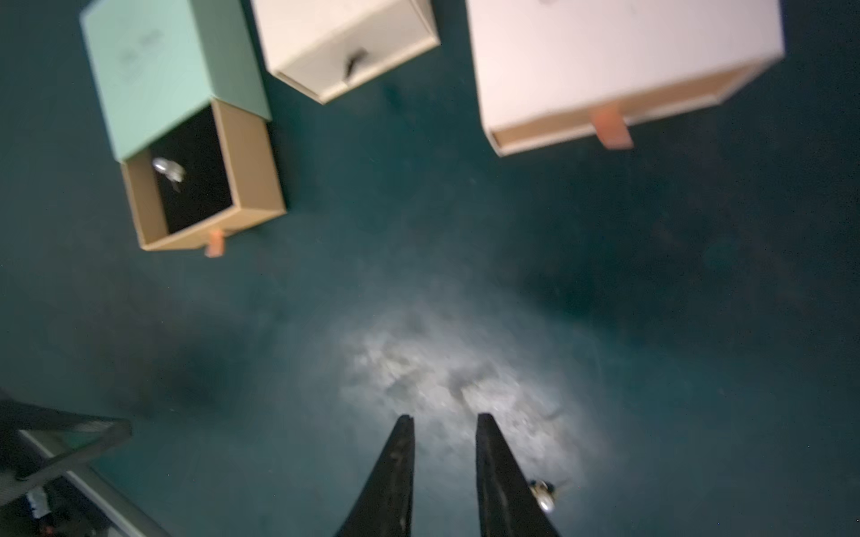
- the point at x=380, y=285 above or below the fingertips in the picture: above
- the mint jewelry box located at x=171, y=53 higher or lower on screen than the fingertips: higher
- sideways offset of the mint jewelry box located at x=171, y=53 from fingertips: left by 15.8cm
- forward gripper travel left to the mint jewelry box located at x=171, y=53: 14.5cm
